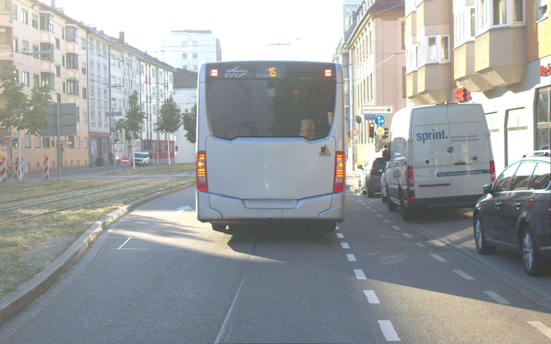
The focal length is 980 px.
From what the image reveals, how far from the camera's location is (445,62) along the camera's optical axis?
42.3m

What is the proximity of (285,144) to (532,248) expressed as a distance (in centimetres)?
519

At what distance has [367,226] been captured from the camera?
20957mm

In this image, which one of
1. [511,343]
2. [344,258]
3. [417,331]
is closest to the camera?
[511,343]

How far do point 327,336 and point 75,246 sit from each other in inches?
295

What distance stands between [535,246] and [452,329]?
3.34 meters

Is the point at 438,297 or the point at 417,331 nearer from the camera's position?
the point at 417,331

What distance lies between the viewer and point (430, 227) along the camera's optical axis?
67.3ft

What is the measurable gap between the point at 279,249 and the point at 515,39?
16.5 metres

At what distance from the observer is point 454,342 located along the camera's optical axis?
821 centimetres

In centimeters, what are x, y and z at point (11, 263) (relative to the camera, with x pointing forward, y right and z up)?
(1263, -337, -121)

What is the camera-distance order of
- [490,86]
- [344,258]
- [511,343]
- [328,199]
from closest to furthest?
[511,343]
[344,258]
[328,199]
[490,86]

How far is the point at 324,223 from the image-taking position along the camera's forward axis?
16.5m

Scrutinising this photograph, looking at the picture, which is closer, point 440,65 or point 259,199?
point 259,199

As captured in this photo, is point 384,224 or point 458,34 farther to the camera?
point 458,34

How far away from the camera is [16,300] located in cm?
953

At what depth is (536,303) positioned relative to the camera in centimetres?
1027

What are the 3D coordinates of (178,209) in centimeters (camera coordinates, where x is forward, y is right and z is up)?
(2696, -262, -111)

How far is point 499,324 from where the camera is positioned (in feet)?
29.3

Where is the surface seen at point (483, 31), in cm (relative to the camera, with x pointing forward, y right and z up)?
(3222, 687, 447)

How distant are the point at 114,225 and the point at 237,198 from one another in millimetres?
5139

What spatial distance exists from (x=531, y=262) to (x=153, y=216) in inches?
540

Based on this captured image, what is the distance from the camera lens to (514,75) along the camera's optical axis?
99.3ft
